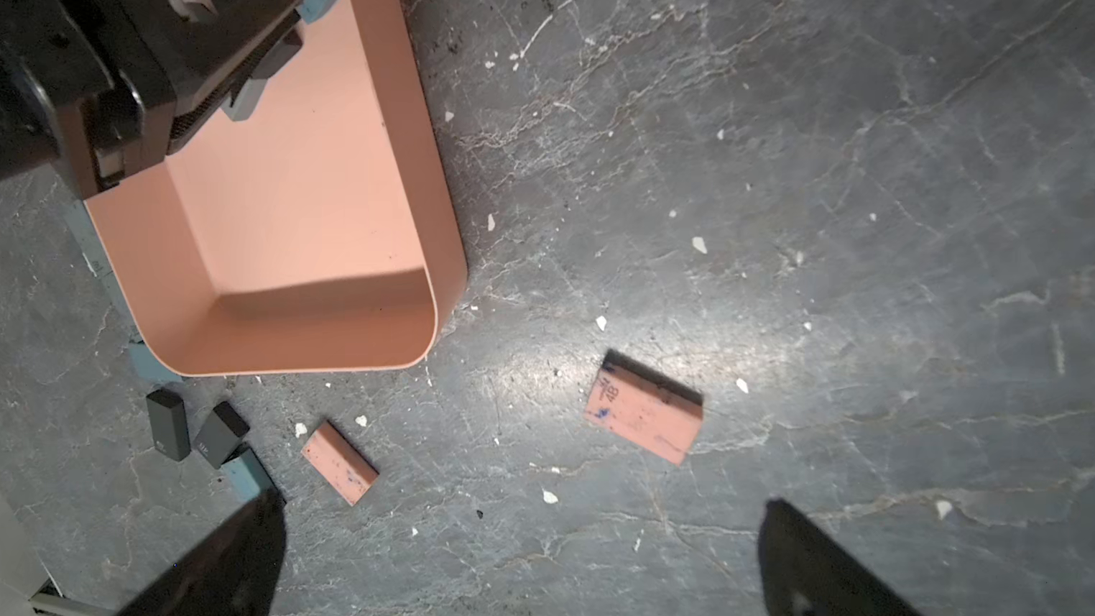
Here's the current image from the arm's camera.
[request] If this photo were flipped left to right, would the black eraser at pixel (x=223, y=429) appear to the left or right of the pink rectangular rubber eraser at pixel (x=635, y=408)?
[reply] Right
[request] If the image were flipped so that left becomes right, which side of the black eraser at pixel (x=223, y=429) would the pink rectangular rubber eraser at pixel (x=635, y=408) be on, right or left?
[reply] Left
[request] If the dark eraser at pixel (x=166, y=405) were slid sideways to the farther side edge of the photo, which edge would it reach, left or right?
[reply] Right
